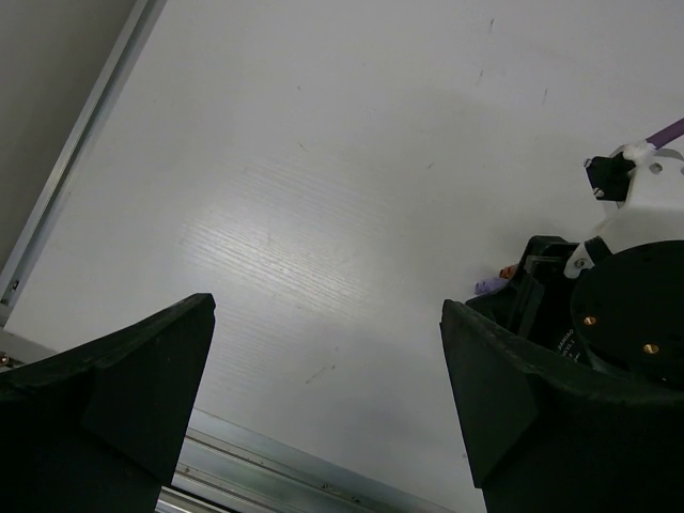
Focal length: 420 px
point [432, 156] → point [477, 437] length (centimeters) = 31.3
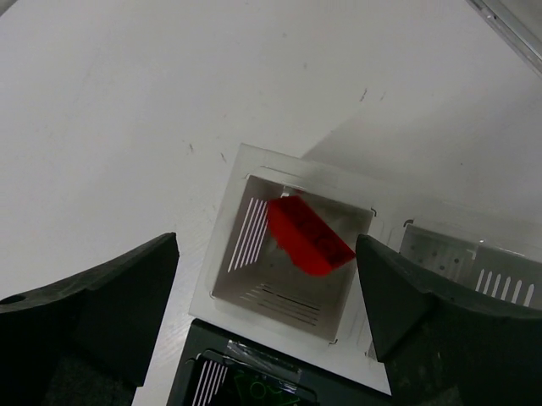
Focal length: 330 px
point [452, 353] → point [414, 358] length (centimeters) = 2.2
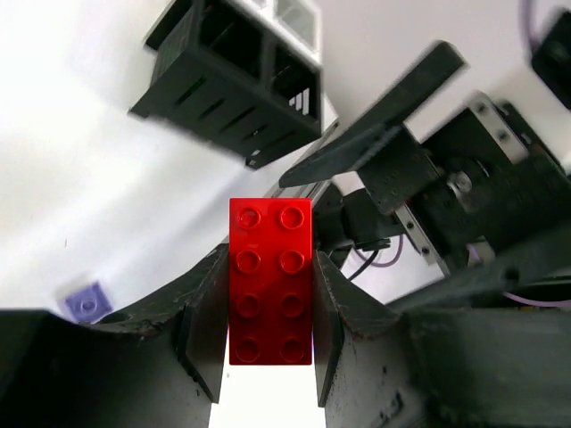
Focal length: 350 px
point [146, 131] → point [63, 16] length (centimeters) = 14.1
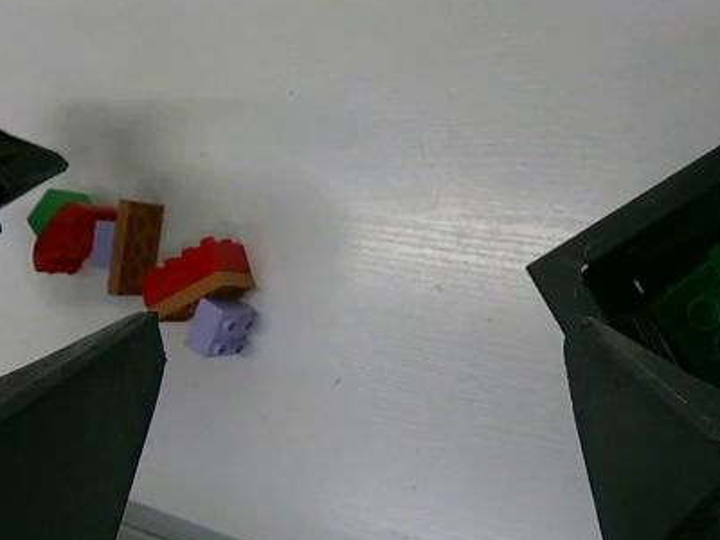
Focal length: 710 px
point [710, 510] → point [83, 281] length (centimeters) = 50.4
